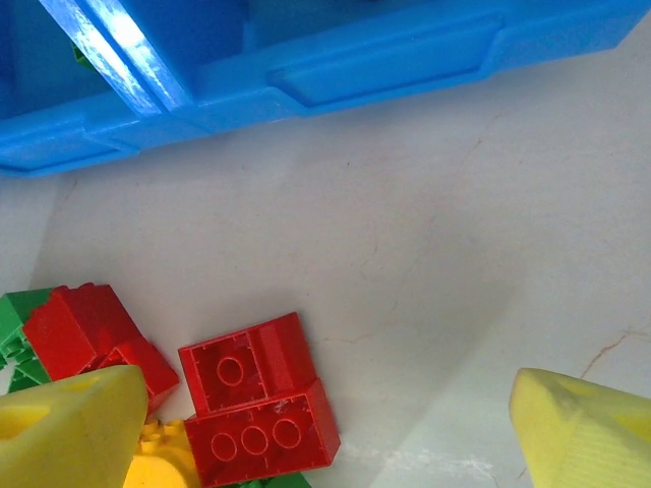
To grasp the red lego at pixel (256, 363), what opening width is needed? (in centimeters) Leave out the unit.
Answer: 3.1
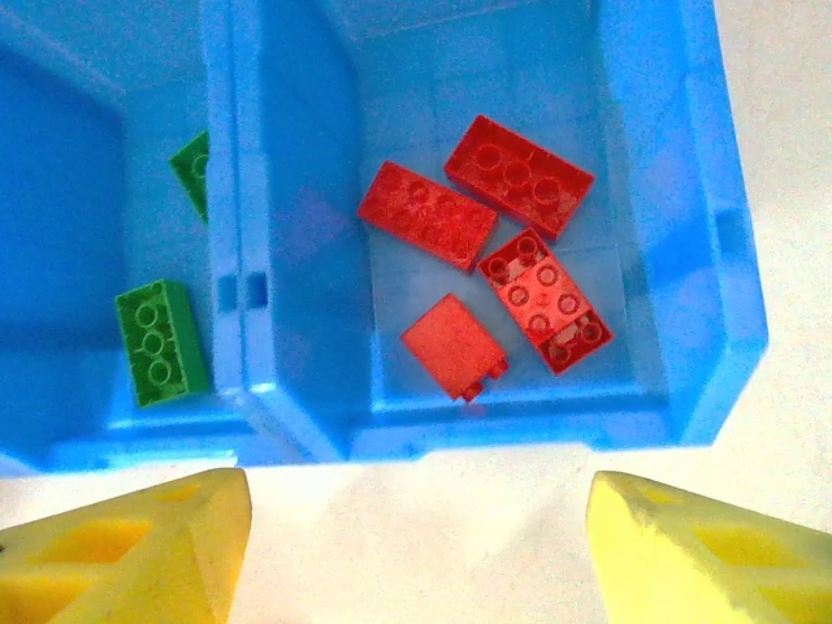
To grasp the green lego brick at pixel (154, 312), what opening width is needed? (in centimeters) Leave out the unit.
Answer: 3.8
